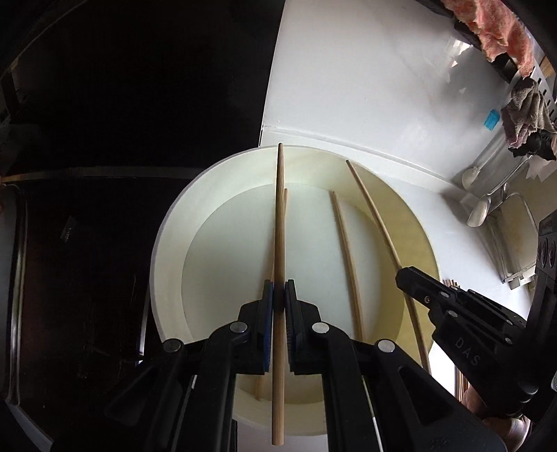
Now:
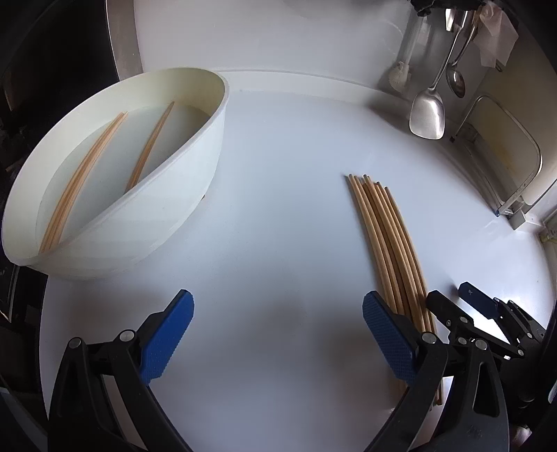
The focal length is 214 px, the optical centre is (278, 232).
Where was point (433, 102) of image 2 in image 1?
[486, 202]
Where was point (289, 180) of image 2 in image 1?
hidden
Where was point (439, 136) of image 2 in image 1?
[480, 224]
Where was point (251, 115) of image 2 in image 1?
hidden
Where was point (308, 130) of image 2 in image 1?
hidden
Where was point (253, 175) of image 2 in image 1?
hidden
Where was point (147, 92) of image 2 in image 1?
[305, 171]
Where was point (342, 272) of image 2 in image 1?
hidden
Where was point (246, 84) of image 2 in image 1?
[367, 165]
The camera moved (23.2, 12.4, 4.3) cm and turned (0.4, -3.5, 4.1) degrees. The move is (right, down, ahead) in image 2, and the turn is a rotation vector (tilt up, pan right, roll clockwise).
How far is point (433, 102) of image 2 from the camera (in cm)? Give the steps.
Match in image 1: (486, 202)
Lens distortion: too large to triangulate
Depth ≈ 24.0 cm
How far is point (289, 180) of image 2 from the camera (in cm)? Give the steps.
Match in image 1: hidden, so can't triangulate
Depth ≈ 20.7 cm
